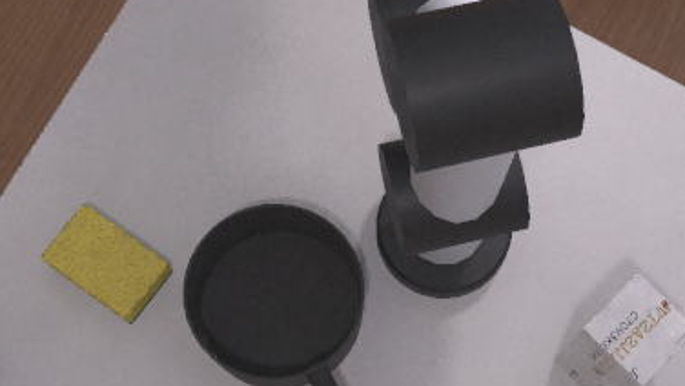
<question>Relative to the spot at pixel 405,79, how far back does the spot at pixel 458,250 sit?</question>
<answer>About 42 cm</answer>
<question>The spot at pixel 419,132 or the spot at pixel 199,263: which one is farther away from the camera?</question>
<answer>The spot at pixel 199,263</answer>
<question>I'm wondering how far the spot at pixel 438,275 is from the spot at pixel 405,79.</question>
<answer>About 50 cm</answer>
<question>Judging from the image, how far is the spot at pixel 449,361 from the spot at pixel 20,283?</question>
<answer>About 44 cm</answer>
